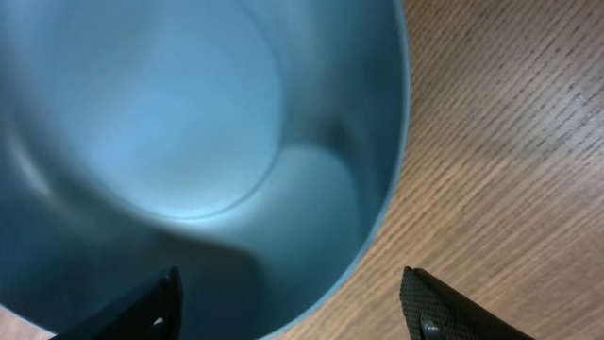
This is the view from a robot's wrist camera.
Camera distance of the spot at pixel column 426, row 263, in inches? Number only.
5.9
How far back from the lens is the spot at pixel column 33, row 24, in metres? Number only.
0.144
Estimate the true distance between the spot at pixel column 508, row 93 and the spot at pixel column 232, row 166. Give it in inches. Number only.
4.9
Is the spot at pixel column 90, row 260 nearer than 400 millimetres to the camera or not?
yes
